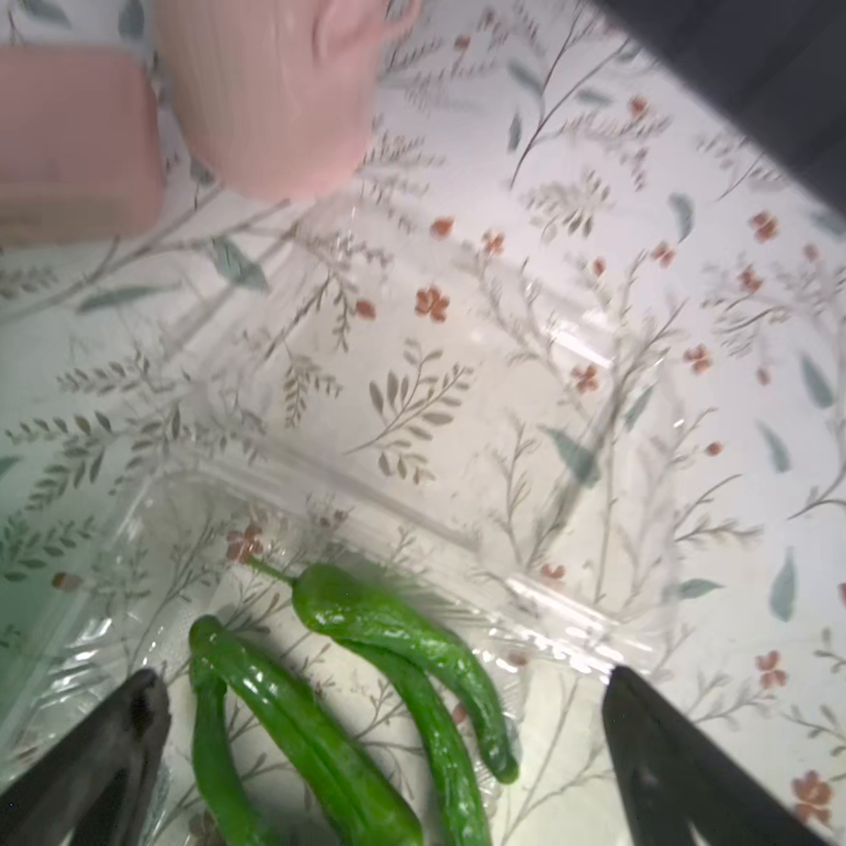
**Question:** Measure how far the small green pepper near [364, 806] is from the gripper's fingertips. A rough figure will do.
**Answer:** 0.09 m

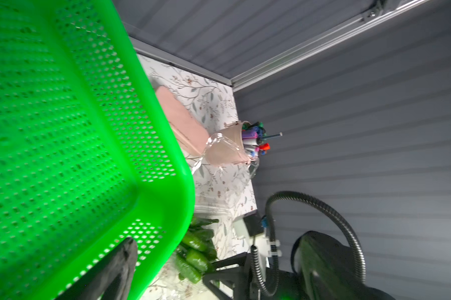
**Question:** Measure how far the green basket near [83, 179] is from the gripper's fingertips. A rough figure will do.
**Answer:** 0.22 m

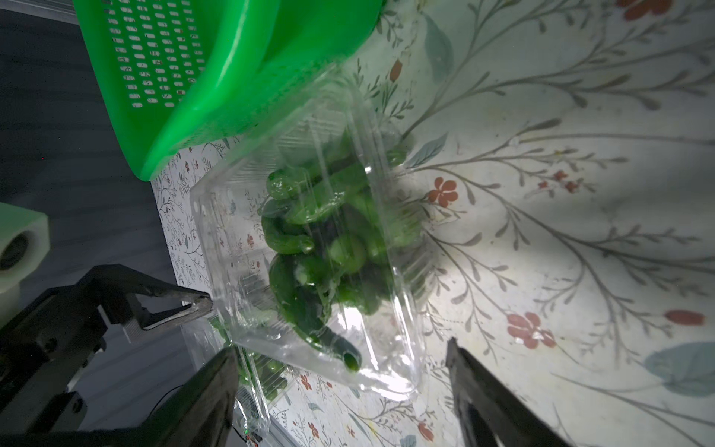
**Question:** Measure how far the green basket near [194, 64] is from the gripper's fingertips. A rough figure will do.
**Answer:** 0.29 m

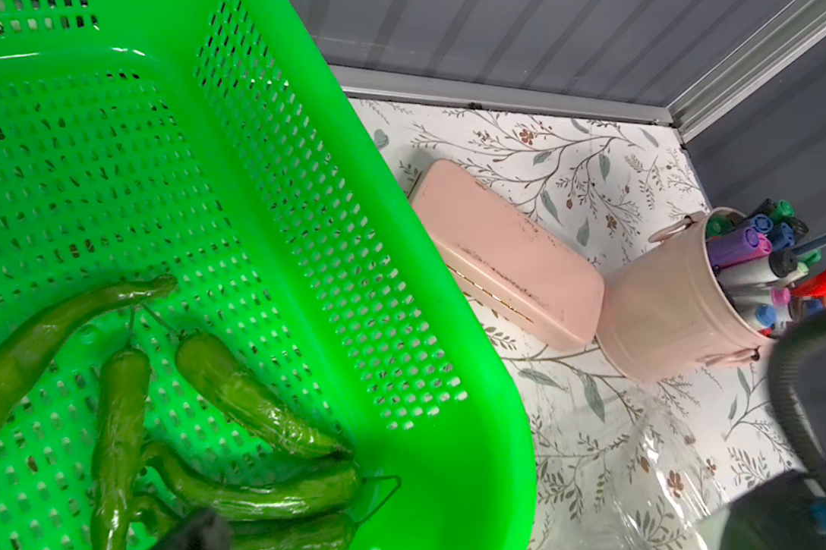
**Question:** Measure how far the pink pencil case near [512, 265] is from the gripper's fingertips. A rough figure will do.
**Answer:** 0.27 m

